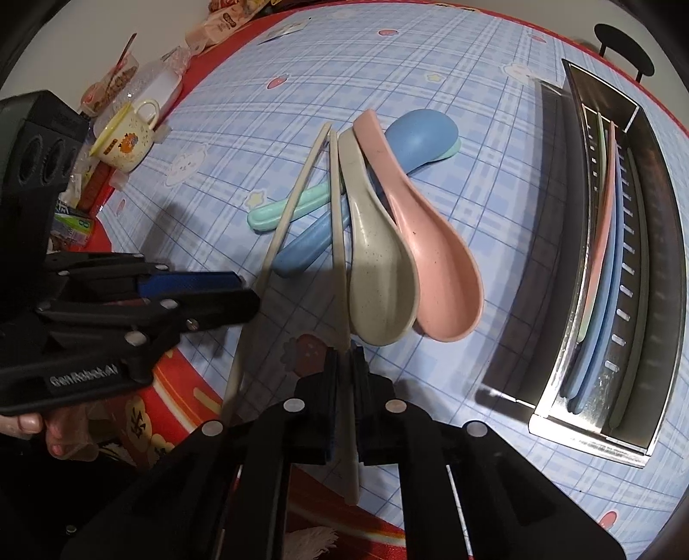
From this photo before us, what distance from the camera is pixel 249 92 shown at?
240mm

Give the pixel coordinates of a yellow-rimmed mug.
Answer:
(125,138)

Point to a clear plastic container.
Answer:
(157, 84)

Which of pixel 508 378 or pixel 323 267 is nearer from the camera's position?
pixel 508 378

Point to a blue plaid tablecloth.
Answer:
(495, 77)

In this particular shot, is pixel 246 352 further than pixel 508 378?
Yes

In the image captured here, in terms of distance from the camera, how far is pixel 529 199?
0.125 meters

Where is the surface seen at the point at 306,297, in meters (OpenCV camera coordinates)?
(-0.020, 0.006, 0.148)

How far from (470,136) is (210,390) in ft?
0.808

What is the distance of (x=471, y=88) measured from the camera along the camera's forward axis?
15.8cm

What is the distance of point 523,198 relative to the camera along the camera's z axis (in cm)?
12.6

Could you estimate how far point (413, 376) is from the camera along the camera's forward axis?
121mm

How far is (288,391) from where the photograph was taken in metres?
0.136

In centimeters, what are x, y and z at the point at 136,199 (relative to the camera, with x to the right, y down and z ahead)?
(-26.8, -11.3, 25.3)

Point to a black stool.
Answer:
(622, 45)

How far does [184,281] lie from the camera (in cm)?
12.4

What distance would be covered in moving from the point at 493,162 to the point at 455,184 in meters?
0.035

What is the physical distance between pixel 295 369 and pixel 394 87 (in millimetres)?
231

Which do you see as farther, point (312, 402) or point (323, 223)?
point (323, 223)

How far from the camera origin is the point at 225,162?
0.207m

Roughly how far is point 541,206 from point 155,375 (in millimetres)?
302
